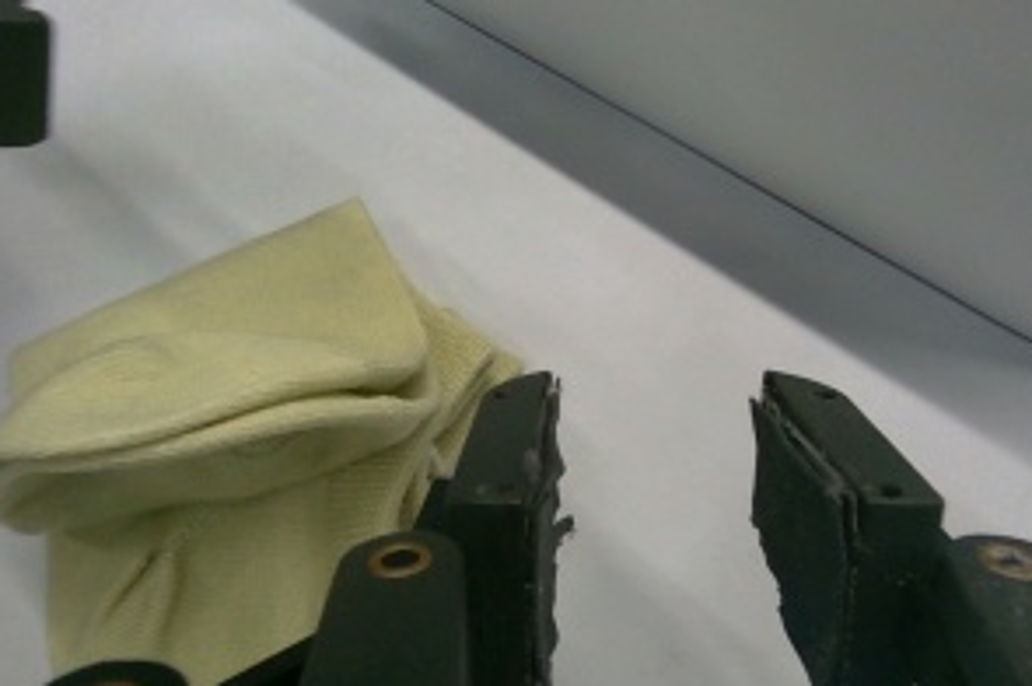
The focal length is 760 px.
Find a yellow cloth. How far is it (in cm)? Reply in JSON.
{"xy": [225, 435], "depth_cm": 11.9}
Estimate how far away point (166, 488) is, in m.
0.132
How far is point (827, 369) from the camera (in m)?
0.169
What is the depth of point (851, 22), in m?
0.142
